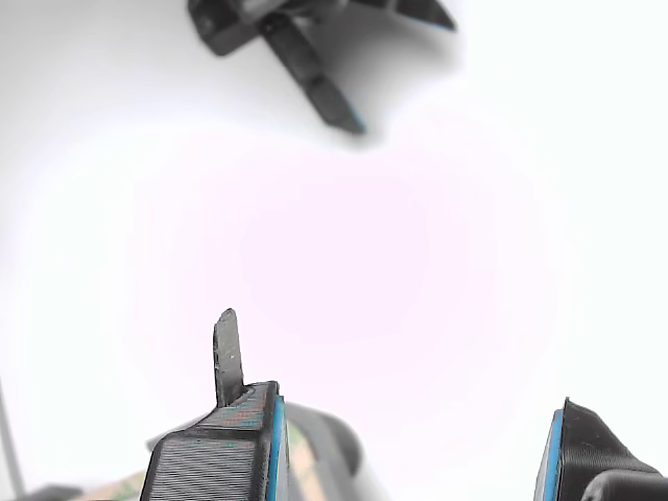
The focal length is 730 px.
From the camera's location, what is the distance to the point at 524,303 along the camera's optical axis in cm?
37.3

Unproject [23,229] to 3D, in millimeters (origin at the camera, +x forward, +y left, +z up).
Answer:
(495, 245, 29)

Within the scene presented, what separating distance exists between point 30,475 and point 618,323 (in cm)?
38.9

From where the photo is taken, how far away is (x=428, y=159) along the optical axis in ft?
1.35

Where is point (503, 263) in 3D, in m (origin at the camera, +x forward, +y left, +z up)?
(0.382, -0.085, 0.002)

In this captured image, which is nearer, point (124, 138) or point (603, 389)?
point (603, 389)

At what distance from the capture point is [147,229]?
0.46 meters

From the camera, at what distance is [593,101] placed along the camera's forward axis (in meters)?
0.39

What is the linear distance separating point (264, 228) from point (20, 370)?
211mm

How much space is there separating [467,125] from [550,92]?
0.181 ft

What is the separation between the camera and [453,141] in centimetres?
40.9

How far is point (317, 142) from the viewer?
434 millimetres

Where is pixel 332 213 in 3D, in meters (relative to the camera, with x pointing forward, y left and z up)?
(0.419, 0.008, 0.031)

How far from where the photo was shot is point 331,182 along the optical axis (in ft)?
1.39

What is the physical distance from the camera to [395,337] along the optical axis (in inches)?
15.30

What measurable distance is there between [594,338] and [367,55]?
224 millimetres

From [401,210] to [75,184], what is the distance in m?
0.24

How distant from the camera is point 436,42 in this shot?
429 mm

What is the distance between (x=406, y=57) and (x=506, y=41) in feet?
0.21
